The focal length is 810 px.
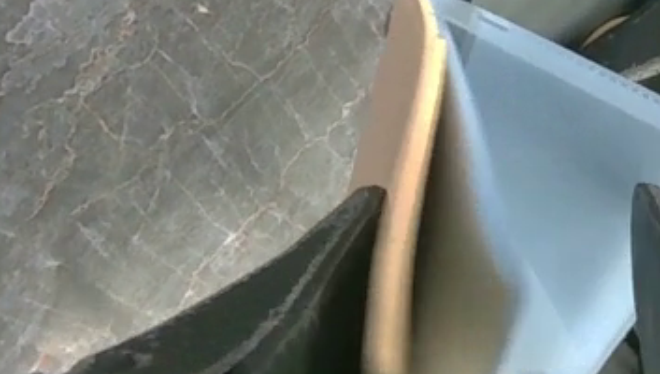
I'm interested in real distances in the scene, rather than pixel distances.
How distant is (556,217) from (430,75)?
1.51 inches

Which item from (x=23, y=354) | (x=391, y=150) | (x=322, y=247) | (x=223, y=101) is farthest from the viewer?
(x=223, y=101)

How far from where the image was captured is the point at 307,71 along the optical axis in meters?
0.308

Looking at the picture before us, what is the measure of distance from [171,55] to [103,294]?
0.076m

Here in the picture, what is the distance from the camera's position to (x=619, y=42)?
165mm

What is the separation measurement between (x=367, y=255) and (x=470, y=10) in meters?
0.048

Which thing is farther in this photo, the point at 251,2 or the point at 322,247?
the point at 251,2

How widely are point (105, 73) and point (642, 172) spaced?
178 millimetres

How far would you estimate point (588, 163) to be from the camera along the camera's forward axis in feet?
0.450

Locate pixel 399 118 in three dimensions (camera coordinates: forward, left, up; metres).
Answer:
(0.132, -0.011, 0.011)

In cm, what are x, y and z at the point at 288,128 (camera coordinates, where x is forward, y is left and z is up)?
(30.2, 1.4, 2.2)

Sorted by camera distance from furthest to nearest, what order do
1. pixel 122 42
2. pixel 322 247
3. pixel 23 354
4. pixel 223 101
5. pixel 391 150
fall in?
1. pixel 223 101
2. pixel 122 42
3. pixel 23 354
4. pixel 391 150
5. pixel 322 247

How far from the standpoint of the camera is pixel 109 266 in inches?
10.22

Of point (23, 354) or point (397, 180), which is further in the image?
point (23, 354)

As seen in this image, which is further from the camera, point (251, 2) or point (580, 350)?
point (251, 2)

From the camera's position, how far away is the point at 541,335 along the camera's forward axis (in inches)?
5.96

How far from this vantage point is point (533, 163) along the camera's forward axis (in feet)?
0.462

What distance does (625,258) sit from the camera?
5.66 inches

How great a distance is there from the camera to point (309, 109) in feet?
1.010

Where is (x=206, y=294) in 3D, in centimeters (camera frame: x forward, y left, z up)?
(27.8, 3.7, -3.4)

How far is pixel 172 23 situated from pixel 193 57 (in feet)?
0.041

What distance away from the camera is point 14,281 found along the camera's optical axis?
0.798ft
